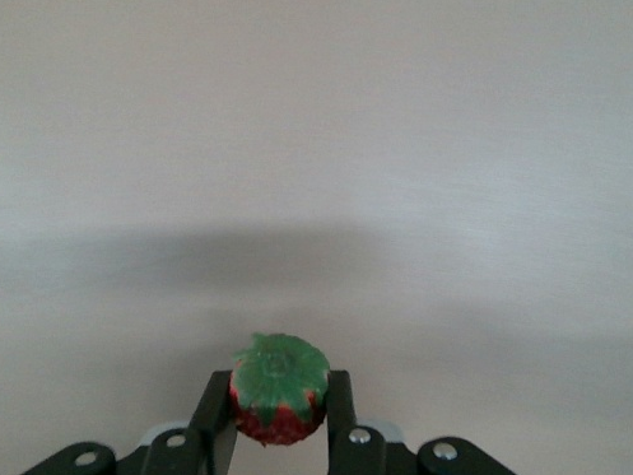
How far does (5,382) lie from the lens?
0.263m

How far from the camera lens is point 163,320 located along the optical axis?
255 mm

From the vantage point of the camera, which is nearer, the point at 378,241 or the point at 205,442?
the point at 205,442

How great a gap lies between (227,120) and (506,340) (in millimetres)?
176

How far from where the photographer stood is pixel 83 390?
25.9cm

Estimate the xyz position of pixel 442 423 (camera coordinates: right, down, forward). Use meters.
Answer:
(0.061, 0.089, 0.240)

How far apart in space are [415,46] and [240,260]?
139mm

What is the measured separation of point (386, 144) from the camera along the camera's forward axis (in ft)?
0.800

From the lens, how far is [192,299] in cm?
25.3

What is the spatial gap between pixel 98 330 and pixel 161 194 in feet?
0.258

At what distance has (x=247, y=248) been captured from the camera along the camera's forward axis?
0.250m

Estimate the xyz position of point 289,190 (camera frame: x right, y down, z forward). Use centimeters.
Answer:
(-1.3, -2.4, 24.8)

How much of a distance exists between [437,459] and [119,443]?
0.671 feet

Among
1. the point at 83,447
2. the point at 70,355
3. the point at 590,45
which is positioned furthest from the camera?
the point at 70,355

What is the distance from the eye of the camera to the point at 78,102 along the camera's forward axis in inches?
10.23

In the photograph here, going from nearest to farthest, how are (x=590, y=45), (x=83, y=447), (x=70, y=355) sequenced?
(x=83, y=447)
(x=590, y=45)
(x=70, y=355)

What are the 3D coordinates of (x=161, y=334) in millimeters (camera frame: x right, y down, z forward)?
(-80, 50, 255)

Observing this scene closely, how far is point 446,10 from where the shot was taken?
24.1 centimetres

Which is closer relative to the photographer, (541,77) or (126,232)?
(541,77)

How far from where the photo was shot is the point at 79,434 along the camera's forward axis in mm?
259

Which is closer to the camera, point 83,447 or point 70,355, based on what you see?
point 83,447

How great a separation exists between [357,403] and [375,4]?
199 mm

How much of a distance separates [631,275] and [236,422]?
0.195 meters
